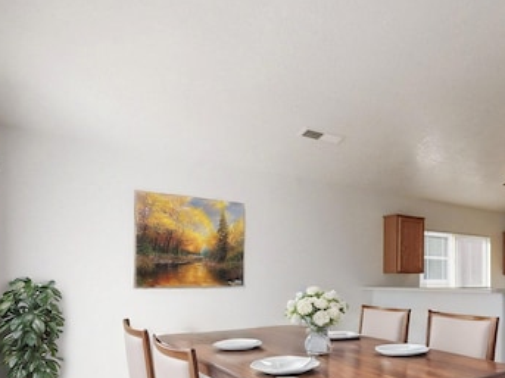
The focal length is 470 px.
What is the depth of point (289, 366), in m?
2.219
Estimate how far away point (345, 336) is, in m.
3.166
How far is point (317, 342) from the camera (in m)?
2.602
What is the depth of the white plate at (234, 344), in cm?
275.0
